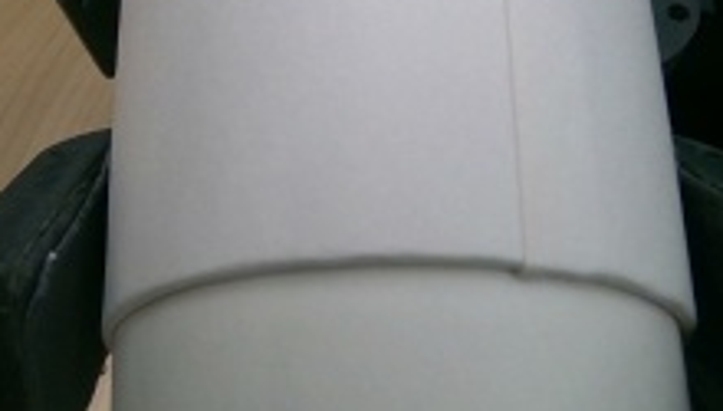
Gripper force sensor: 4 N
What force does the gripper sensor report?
4 N
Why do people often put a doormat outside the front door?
So that people can wipe dirt off their shoes before coming in.
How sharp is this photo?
It is a little soft and grainy, without much fine detail.
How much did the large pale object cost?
The photo can't show that.
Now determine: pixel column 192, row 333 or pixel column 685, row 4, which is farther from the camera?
Probably pixel column 685, row 4.
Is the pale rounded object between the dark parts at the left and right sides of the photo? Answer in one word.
Yes
